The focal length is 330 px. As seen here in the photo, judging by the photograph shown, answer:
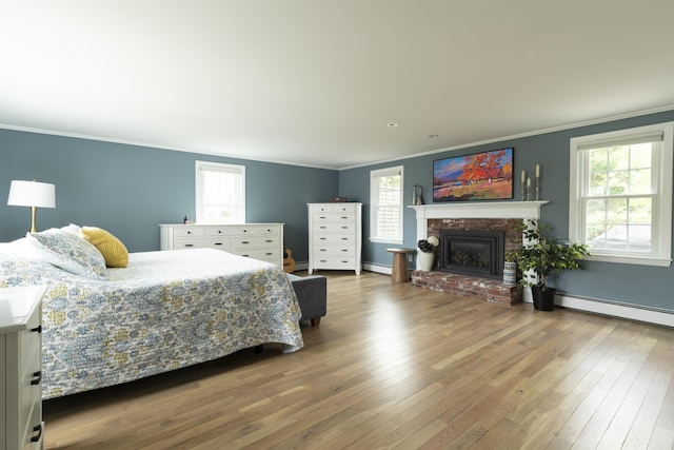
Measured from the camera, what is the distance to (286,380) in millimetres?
2186

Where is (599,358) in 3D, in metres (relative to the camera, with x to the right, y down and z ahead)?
(2.05, 1.04, 2.54)

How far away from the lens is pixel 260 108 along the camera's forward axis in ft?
10.9

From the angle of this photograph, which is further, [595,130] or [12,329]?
[595,130]

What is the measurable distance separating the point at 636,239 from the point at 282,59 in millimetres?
4079

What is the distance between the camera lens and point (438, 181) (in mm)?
5352

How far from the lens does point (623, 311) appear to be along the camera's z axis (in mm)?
3570

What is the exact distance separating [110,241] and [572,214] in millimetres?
4932

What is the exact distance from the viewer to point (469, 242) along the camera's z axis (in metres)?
4.98

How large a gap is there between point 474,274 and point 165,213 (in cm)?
484

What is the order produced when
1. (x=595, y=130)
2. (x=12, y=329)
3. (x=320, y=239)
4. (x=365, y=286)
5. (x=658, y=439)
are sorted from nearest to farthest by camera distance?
(x=12, y=329)
(x=658, y=439)
(x=595, y=130)
(x=365, y=286)
(x=320, y=239)

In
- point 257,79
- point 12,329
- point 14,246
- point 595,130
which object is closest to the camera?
point 12,329

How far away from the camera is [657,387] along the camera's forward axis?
83.4 inches

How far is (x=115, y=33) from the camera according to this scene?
6.44 feet

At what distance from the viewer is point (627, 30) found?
192 cm

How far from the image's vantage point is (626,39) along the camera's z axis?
2.02 meters

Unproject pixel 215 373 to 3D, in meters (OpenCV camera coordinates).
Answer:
(-0.86, 1.05, 2.30)

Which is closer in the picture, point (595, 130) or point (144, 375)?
point (144, 375)

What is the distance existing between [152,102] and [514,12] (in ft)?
10.1

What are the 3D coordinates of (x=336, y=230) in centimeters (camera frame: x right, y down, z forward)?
(-1, 10, 639)

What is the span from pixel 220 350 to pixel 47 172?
3814 mm

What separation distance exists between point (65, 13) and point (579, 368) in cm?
397

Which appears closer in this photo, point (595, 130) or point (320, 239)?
point (595, 130)
